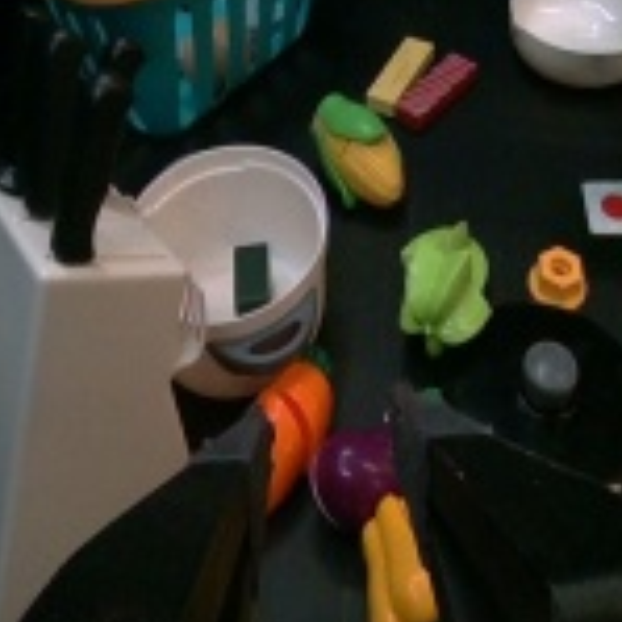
The actual distance between the spot at <35, 164> and the spot at <22, 369> is close to 6.3 centimetres.
Behind the spot at <35, 164>, at a greater camera distance, sits the spot at <519, 231>, by 20.7 centimetres.
The spot at <18, 311> and the spot at <381, 240> differ in depth, and the closer of them is the spot at <18, 311>.
Along the camera's viewing axis, the spot at <43, 411> is 27.6 centimetres out.
Of the spot at <185, 98> and the spot at <22, 369>, the lower depth value goes to the spot at <22, 369>.
The real-world distance between the spot at <185, 98> and the spot at <381, 240> is approximately 18.3 centimetres.
